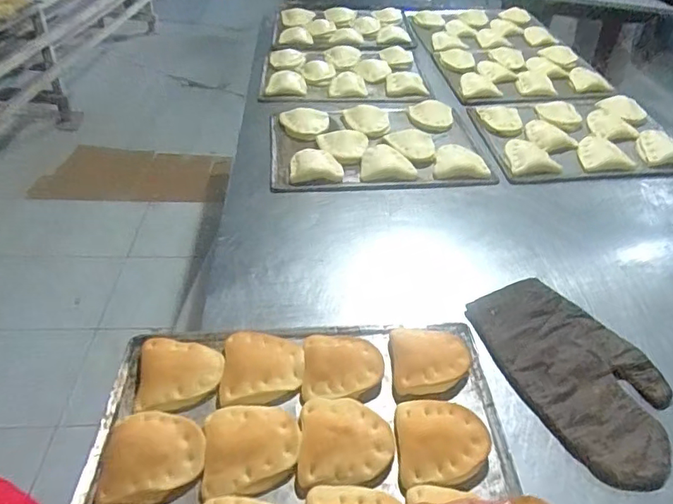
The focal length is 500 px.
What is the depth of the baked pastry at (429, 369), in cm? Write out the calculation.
Opposite edges: (390, 360), (471, 360)
True span ~ 10.5 cm
Span in the image = 471 - 390 = 81 px
Depth = focal length * true span / span in the image = 500 * 10.5 / 81 = 64.8 cm
